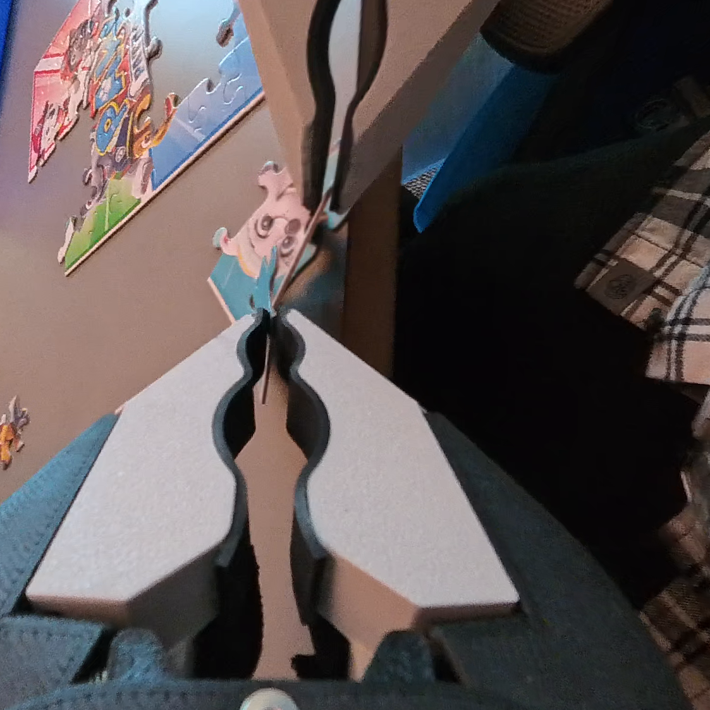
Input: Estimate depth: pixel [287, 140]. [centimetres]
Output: Relative to the camera, pixel [287, 140] sits at a depth of 12.4 centimetres.
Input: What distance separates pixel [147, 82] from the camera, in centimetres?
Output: The camera sees pixel [147, 82] at a depth of 27.3 centimetres.
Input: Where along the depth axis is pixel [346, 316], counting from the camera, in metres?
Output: The z-distance from the camera to pixel [346, 316] is 0.165 metres.
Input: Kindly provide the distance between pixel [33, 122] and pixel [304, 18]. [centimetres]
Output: From pixel [33, 122] to pixel [304, 18] it is 39.2 centimetres.
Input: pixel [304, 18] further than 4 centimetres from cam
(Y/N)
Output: Y
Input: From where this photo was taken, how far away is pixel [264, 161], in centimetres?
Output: Looking through the camera, pixel [264, 161] is about 20.3 centimetres away.
